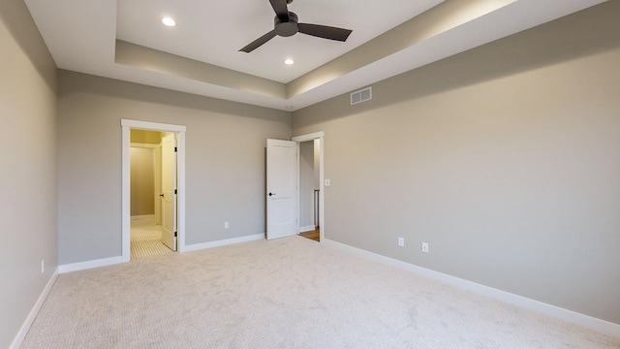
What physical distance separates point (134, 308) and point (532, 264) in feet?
12.8

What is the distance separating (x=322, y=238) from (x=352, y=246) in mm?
754

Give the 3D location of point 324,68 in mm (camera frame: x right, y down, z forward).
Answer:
(218, -1649, 4148)

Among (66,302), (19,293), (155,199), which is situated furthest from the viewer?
(155,199)

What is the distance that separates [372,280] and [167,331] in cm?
225

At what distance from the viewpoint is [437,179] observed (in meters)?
3.35

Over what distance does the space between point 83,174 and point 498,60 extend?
5.33 metres

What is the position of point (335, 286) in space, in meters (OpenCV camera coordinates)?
(0.30, 1.31, 3.13)

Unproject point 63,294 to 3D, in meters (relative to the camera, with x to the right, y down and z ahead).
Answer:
(-2.68, 1.30, 2.90)

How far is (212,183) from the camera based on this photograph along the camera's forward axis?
4.82 metres

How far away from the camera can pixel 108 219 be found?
3.88m

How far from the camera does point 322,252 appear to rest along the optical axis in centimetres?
449

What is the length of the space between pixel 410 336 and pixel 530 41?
296 cm

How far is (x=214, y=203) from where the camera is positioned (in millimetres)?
4840

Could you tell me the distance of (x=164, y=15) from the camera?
9.46 feet

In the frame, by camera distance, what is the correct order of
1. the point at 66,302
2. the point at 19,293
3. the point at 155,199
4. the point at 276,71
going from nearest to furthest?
the point at 19,293, the point at 66,302, the point at 276,71, the point at 155,199

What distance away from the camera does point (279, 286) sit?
313cm

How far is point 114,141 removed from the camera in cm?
392

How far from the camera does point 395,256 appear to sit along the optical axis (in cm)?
381

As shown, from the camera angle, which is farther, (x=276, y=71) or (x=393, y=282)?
(x=276, y=71)

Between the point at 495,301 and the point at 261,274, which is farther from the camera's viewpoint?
the point at 261,274

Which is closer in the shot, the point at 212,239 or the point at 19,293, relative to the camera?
the point at 19,293

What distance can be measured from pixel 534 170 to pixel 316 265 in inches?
110
